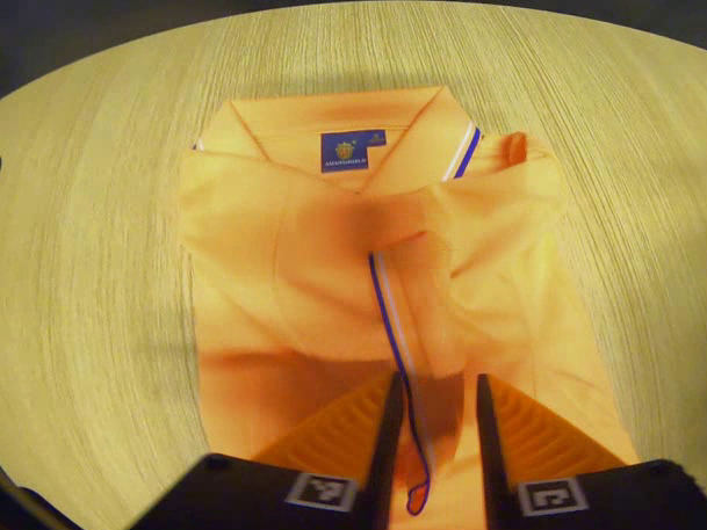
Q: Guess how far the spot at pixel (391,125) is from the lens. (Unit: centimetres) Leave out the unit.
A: 21.6
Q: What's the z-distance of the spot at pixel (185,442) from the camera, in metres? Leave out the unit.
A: 0.182
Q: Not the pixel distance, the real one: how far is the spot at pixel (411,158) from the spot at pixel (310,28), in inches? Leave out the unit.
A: 7.7
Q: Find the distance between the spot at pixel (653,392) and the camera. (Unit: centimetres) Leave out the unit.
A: 16.5
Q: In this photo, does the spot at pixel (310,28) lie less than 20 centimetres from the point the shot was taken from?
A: no
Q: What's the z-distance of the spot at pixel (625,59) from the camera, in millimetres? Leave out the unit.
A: 245
